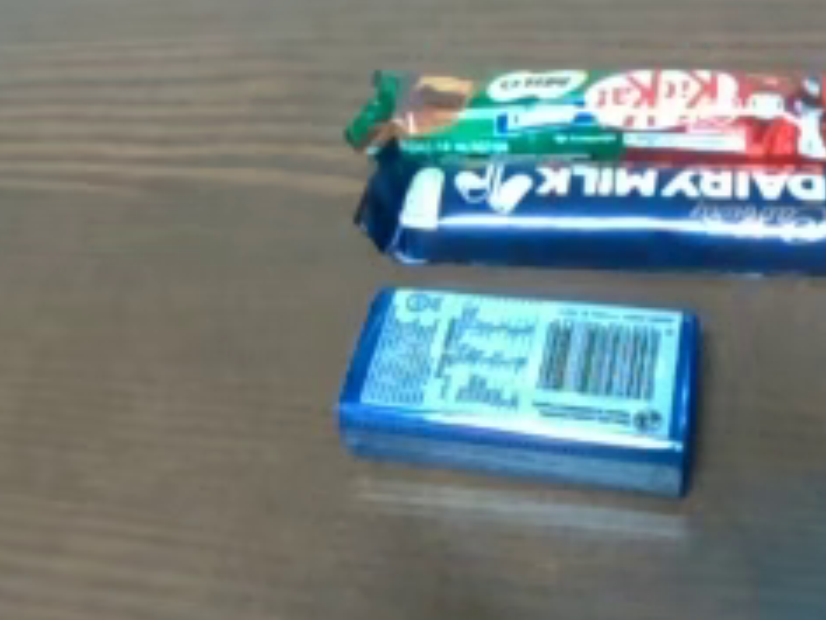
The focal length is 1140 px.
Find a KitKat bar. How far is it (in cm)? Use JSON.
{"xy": [607, 117], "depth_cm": 31.2}
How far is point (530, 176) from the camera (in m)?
0.302
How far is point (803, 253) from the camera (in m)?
0.280
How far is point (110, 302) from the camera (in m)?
0.318
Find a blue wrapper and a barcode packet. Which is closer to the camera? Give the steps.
Blue wrapper: at (537, 211), depth ≈ 29.5 cm
Barcode packet: at (537, 387), depth ≈ 24.9 cm
Compare the depths: 24.9 < 29.5
Closer: barcode packet
